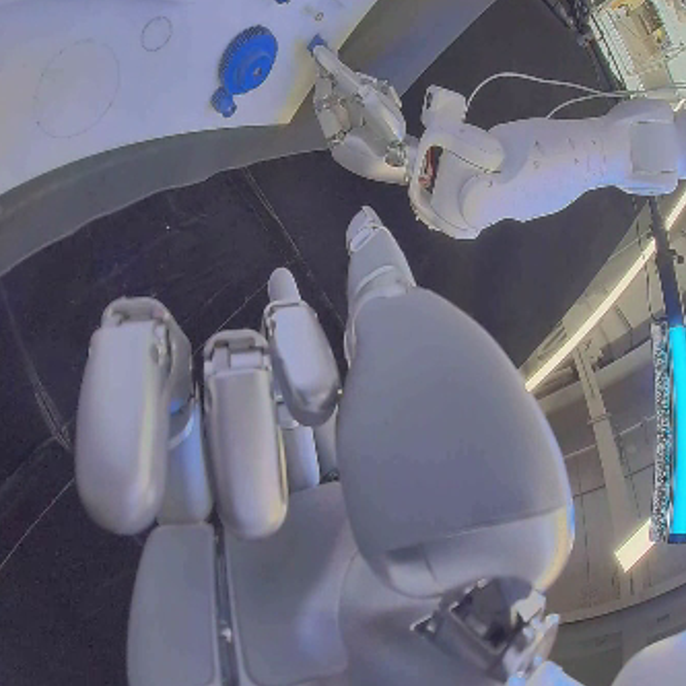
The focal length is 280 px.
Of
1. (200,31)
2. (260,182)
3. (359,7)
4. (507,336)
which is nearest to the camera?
(200,31)

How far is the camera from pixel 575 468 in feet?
6.482

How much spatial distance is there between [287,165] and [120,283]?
0.573 meters

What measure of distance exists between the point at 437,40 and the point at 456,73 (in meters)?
0.150

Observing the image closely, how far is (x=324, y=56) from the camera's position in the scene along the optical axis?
23.8 cm

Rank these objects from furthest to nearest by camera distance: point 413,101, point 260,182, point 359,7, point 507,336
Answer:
1. point 507,336
2. point 260,182
3. point 413,101
4. point 359,7

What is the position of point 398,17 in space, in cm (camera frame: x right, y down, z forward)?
(7.6, -39.4, 29.8)

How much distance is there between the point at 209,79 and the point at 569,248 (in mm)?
1397

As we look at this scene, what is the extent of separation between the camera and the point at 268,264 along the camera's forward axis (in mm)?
864

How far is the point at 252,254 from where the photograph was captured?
2.726 feet

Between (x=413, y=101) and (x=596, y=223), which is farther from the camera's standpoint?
(x=596, y=223)

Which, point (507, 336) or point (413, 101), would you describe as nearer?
point (413, 101)

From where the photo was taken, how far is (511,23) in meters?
0.447

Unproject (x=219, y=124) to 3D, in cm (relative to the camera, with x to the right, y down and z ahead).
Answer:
(-14.7, -19.7, 26.3)

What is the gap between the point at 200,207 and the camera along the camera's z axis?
2.335 ft

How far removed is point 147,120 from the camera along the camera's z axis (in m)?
0.177

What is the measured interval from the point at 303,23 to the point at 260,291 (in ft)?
2.254

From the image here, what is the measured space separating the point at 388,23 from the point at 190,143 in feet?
1.036

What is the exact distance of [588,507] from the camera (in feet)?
6.132

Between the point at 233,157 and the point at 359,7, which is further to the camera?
the point at 233,157

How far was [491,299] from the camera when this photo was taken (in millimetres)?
1060

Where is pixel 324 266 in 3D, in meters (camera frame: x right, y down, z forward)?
(-0.065, -0.210, 0.945)

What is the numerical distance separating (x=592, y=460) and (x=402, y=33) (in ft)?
9.939
